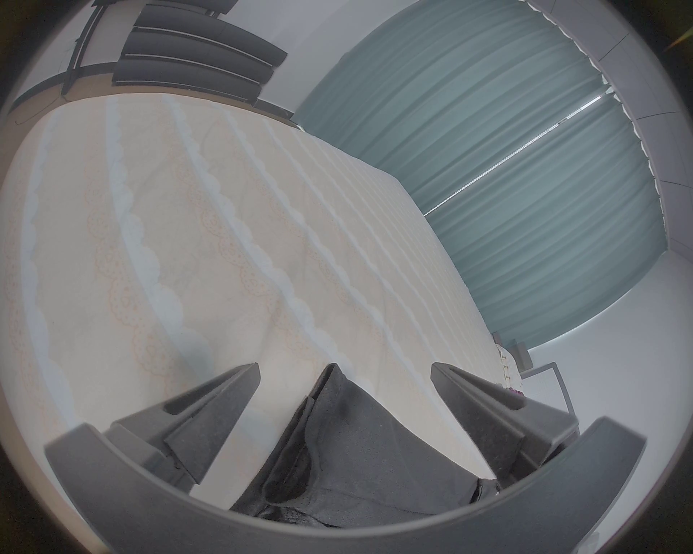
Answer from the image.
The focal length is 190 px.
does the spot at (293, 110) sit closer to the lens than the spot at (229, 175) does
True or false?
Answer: False.
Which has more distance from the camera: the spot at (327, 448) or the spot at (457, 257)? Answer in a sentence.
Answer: I'd go with the spot at (457, 257).
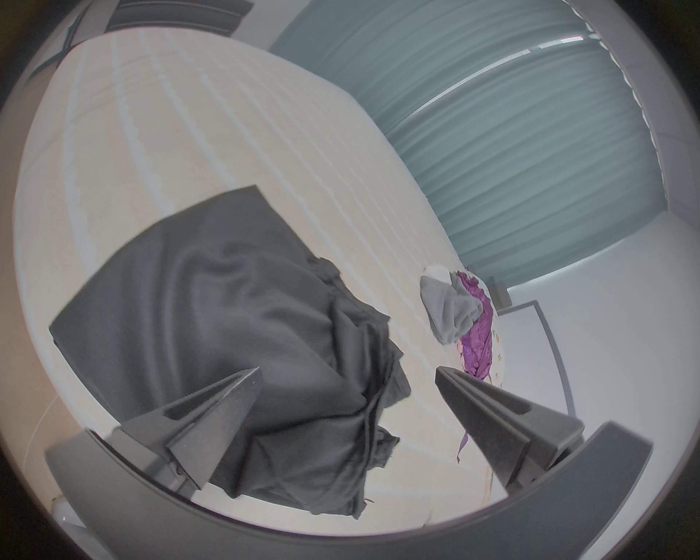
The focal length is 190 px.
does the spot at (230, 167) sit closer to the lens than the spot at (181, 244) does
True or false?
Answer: False.
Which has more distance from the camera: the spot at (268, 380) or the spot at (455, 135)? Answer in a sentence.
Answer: I'd go with the spot at (455, 135).
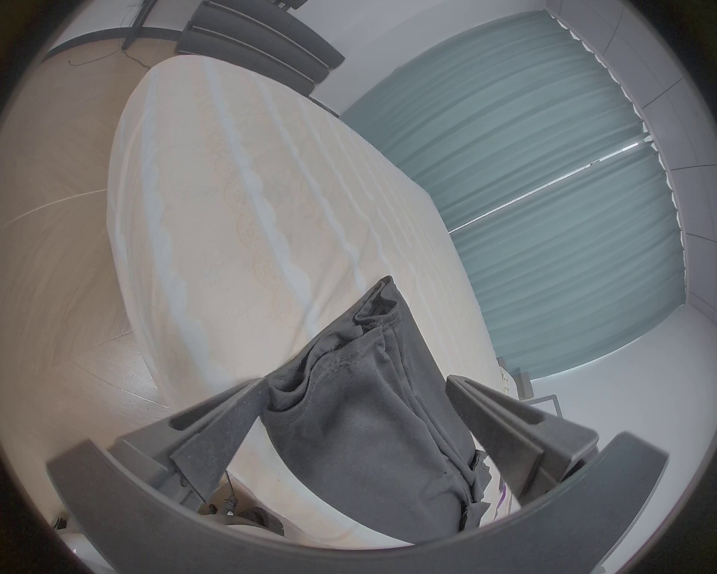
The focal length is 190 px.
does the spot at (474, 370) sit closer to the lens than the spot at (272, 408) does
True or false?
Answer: False.
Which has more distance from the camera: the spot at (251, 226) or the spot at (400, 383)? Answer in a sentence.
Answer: I'd go with the spot at (400, 383).
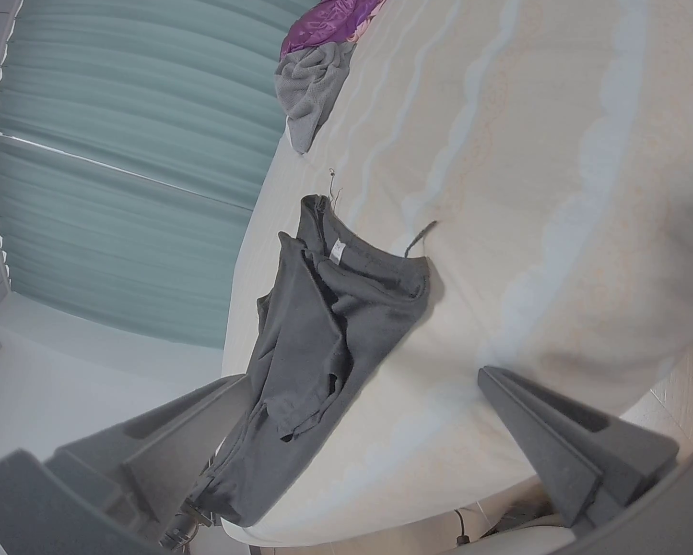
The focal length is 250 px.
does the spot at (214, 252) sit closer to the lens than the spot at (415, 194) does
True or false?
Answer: False.
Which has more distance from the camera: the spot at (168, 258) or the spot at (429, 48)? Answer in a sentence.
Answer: I'd go with the spot at (168, 258).
